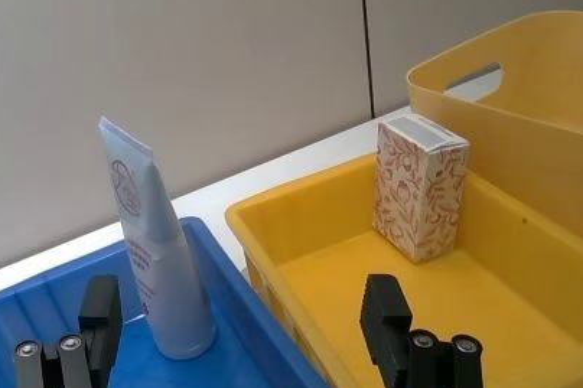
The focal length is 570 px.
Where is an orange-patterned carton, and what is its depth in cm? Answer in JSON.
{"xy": [422, 157], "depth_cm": 36.7}
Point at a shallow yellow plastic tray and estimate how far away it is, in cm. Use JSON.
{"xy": [566, 323], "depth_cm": 34.4}
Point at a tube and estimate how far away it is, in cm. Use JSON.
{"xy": [175, 306], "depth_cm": 33.8}
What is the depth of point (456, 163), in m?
0.373
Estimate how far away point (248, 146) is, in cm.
58.2
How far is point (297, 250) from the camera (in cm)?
44.2
